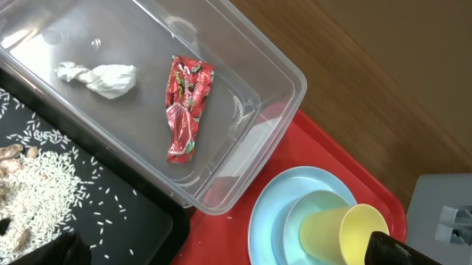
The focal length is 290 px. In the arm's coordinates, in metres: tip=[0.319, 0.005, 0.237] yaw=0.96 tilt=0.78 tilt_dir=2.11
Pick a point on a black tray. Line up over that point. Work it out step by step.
Black tray: at (153, 231)
Where the gripper would land: (142, 224)
Gap right in the image ≈ 0.012 m
Gap up in the image ≈ -0.008 m
Image right, in the arm's axes = (cos(yaw), sin(yaw)) = (cos(0.96), sin(0.96)) = (0.574, 0.819)
Image up, in the arm's axes = (-sin(yaw), cos(yaw)) = (-0.819, 0.574)
Move = gap right × image right + gap up × image up = 0.012 × (0.574, 0.819) + (-0.008) × (-0.819, 0.574) = (0.013, 0.005) m
New position = tip + move = (0.319, 0.005) + (0.013, 0.005) = (0.332, 0.010) m
Distance to move = √(0.013² + 0.005²) = 0.014 m
Already lined up (within 0.02 m)? 0.014 < 0.02, so yes
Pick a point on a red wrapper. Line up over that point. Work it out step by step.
Red wrapper: at (190, 79)
Where the gripper would land: (142, 224)
Gap right in the image ≈ 0.041 m
Gap up in the image ≈ 0.173 m
Image right, in the arm's axes = (cos(yaw), sin(yaw)) = (cos(0.96), sin(0.96)) = (0.574, 0.819)
Image up, in the arm's axes = (-sin(yaw), cos(yaw)) = (-0.819, 0.574)
Move = gap right × image right + gap up × image up = 0.041 × (0.574, 0.819) + 0.173 × (-0.819, 0.574) = (-0.118, 0.133) m
New position = tip + move = (0.319, 0.005) + (-0.118, 0.133) = (0.201, 0.138) m
Distance to move = √((-0.118)² + 0.133²) = 0.178 m
Already lined up (within 0.02 m)? 0.178 ≥ 0.02, so no
